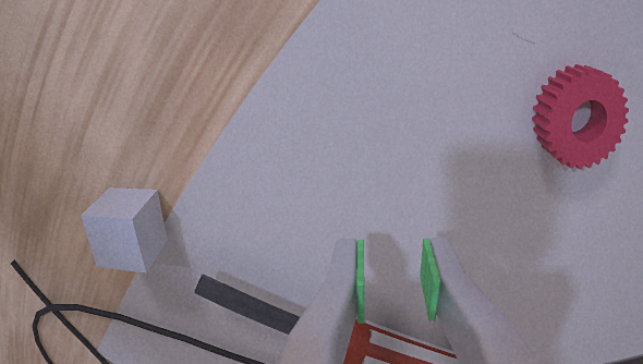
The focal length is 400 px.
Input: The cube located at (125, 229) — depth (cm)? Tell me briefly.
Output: In camera coordinates, the cube located at (125, 229) has a depth of 13.6 centimeters.
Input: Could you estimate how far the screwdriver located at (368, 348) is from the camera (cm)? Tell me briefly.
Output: The screwdriver located at (368, 348) has a depth from the camera of 15.8 centimeters.
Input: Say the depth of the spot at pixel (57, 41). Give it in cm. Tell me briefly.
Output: Looking through the camera, the spot at pixel (57, 41) is about 13.1 centimeters away.
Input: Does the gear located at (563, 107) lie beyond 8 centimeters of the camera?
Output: yes
